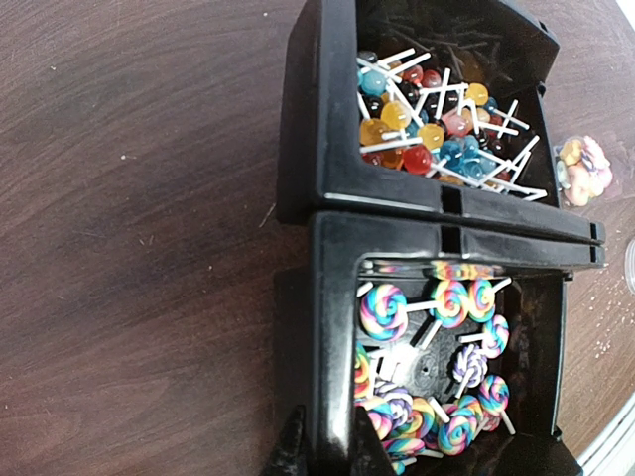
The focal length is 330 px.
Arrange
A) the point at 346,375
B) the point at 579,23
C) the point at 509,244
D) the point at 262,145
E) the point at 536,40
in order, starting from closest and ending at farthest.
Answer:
the point at 346,375 → the point at 509,244 → the point at 536,40 → the point at 262,145 → the point at 579,23

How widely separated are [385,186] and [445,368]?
0.134 m

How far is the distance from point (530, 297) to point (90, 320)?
26.5 cm

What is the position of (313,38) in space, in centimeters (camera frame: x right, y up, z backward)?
(-0.3, 5.7, -7.8)

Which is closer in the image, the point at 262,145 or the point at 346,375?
the point at 346,375

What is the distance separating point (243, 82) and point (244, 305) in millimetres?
142

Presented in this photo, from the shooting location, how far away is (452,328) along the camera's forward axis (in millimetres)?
170

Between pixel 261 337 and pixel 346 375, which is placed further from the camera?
pixel 261 337

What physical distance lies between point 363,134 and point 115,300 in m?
0.166

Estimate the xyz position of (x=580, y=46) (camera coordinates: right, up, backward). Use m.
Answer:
(0.327, 0.259, -0.287)

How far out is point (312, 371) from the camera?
0.065 metres

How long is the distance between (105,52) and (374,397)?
0.279 metres

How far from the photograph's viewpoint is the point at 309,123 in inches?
2.94

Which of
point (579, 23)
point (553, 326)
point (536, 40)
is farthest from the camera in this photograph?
point (579, 23)

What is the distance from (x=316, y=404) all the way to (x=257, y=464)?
0.160 m

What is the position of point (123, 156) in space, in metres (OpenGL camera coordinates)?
(-0.126, 0.057, -0.177)

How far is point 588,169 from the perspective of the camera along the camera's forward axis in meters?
0.204

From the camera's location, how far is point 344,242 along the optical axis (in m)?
0.067

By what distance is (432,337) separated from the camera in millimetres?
164

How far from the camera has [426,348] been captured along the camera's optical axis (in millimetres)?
163

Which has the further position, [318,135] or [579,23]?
[579,23]

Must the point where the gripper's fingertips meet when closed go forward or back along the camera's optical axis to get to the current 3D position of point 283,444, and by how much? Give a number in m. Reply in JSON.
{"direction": "back", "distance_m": 0.023}

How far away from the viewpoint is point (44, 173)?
0.538 ft

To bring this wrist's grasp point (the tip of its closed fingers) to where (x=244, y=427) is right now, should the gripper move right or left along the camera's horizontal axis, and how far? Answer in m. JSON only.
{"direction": "left", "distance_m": 0.050}

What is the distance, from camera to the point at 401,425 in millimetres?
140

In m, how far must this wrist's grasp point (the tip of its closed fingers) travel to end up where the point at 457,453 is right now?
0.098

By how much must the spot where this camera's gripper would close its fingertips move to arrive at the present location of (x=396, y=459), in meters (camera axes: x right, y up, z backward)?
(0.033, -0.048, -0.042)
